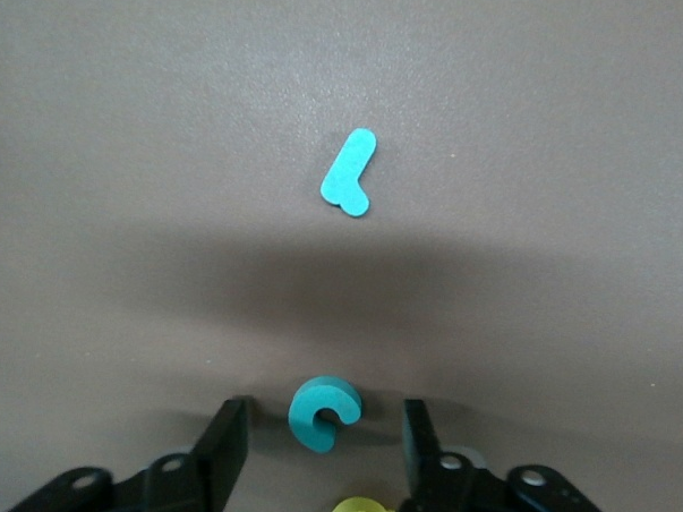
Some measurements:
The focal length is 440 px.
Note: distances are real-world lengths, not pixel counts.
distance from the point at 546,201 to the point at 529,324: 4 centimetres
point-to-point distance the point at 445,235–the point at 348,481: 10 centimetres
sensor-to-point at 445,235 distance: 15 centimetres
nearer the camera, the point at 348,481 or the point at 28,57: The point at 28,57
real distance the point at 28,57 to the point at 182,330: 10 centimetres
viewer distance to the point at 288,127: 14 centimetres
